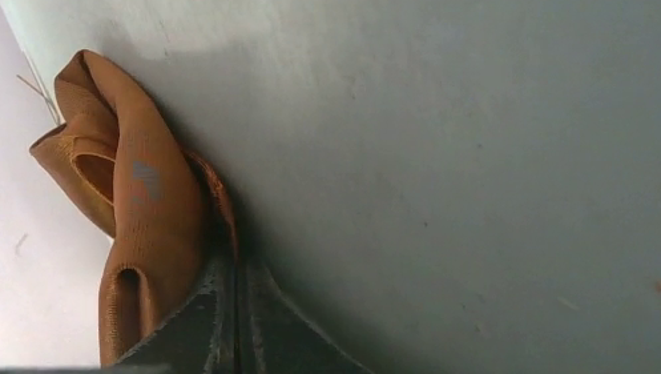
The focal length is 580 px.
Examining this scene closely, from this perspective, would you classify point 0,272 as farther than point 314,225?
Yes

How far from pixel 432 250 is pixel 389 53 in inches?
1.00

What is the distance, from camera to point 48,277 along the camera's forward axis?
0.82 metres

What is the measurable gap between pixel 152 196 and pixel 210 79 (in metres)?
0.04

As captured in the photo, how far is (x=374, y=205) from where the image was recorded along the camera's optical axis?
82 mm

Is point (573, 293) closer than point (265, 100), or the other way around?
point (573, 293)

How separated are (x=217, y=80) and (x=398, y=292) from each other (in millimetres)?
56

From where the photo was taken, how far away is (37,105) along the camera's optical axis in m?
0.77

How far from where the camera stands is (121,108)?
15.6 centimetres

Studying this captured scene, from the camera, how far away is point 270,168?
10.9cm

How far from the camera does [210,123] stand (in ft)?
0.42

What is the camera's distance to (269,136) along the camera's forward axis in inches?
4.05

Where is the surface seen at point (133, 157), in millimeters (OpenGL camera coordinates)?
(-50, 7, -140)

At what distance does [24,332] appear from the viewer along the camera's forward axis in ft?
2.69

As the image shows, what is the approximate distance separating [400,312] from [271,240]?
0.150 feet

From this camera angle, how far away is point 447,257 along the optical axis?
0.237 ft

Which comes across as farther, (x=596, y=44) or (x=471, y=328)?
(x=471, y=328)

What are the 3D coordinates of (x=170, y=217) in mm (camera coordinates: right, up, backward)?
(-38, -7, -134)

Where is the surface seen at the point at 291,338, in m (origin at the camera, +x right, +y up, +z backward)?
(-0.006, -0.023, -0.089)

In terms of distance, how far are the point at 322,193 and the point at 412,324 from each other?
2.4 centimetres

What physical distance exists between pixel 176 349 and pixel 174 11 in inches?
2.80

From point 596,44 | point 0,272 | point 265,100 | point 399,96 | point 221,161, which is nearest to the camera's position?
point 596,44

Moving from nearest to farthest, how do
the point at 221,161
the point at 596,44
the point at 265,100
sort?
the point at 596,44, the point at 265,100, the point at 221,161
